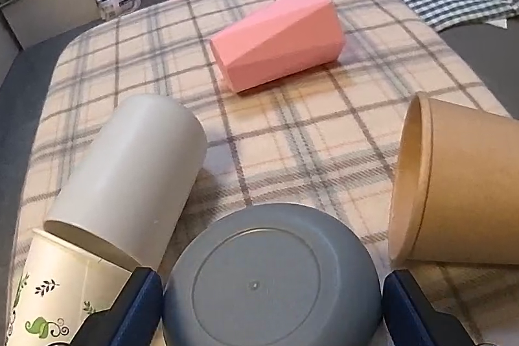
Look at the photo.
Give a pixel on a grey plastic cup, and its distance along the optical axis in meters. Write "null" for anything that's not in the picture.
(274, 306), 0.096m
The pink faceted cup: how wide? Write "null" for anything that's not in the picture.
0.061m
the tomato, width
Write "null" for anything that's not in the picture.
null
Give the pixel coordinates of a white cup. Write "null" for anything that's not in the picture.
(131, 177)
Locate a brown paper cup with one point. Write "null" for anything that's not in the picture.
(481, 183)
